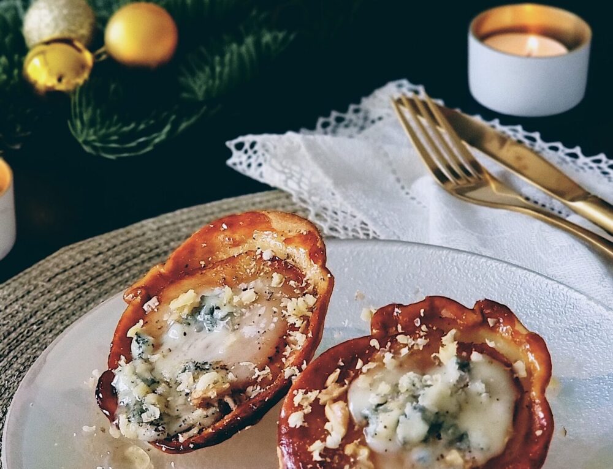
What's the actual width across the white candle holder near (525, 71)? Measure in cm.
Around 5.9 centimeters.

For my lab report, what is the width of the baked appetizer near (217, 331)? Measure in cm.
Around 6.4 centimeters.

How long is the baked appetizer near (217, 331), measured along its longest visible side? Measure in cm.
Around 9.9 centimeters.

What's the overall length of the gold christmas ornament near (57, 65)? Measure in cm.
Around 3.6 centimeters.

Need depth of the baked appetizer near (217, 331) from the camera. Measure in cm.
Around 47.8 centimeters.

